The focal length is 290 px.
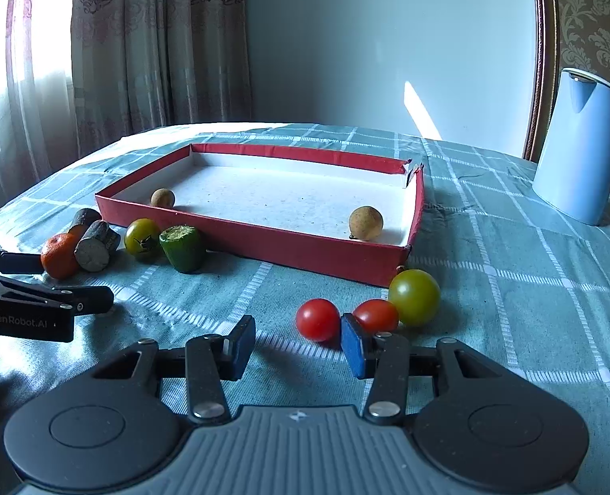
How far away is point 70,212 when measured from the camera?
1.020ft

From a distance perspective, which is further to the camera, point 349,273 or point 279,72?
point 279,72

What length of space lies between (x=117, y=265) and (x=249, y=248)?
0.121 m

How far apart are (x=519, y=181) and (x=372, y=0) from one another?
92.8 cm

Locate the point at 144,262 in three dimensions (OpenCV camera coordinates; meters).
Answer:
(-0.136, 0.012, 0.228)

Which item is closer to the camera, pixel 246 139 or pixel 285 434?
pixel 285 434

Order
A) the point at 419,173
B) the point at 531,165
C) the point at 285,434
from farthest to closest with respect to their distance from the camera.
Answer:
1. the point at 531,165
2. the point at 419,173
3. the point at 285,434

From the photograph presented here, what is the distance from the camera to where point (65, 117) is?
0.682m

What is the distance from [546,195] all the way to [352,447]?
0.503 meters

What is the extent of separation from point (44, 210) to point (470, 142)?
1210mm

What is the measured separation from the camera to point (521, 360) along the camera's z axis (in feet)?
0.464

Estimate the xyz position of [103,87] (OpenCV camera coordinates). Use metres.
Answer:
(-0.703, -0.567, 0.760)

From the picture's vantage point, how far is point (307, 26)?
1004 millimetres

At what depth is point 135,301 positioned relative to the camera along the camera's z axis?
0.612ft

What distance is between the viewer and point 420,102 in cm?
95.5

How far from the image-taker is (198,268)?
222mm

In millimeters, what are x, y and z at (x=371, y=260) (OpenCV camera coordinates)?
(44, 8, 192)

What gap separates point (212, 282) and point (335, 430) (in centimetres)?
17.5

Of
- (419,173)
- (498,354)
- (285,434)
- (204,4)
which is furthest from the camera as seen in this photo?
(204,4)

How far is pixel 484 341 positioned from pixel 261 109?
1.409 metres

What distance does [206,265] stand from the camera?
22.6 cm

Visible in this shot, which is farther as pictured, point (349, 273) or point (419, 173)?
point (419, 173)

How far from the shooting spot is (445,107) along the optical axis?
914 mm
